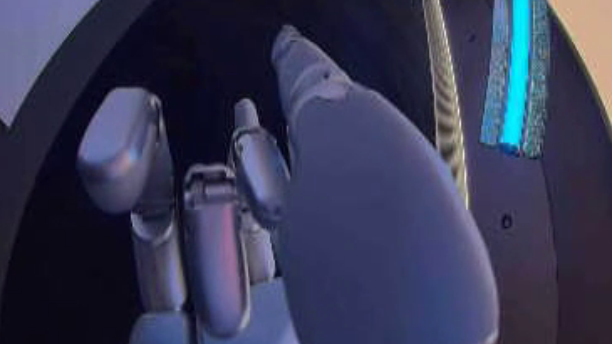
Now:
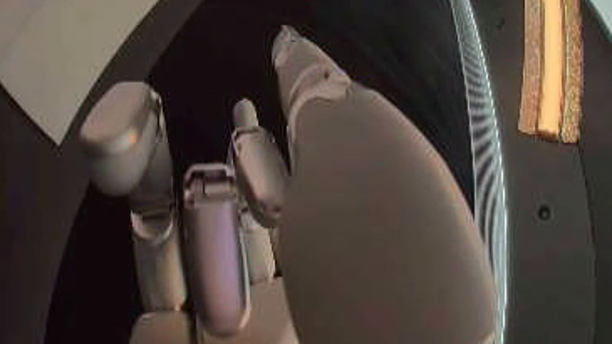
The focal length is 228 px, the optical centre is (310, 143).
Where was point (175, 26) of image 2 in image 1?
[135, 10]
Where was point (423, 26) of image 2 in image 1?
[394, 34]
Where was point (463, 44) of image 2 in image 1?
[434, 55]
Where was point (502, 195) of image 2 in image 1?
[464, 203]
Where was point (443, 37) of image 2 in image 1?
[413, 47]
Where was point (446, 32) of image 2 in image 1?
[417, 42]
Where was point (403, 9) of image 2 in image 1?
[375, 15]
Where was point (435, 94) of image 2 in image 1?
[401, 101]
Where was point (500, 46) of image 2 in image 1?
[469, 59]
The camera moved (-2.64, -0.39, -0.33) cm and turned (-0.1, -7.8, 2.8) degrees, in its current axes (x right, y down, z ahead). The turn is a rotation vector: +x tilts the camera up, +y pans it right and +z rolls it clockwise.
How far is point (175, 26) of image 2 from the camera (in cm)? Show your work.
Match in image 1: (135, 10)
Lens distortion: too large to triangulate
Depth ≈ 31.1 cm
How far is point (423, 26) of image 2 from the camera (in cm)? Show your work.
Match in image 1: (394, 34)
Lens distortion: too large to triangulate
Depth ≈ 158.5 cm
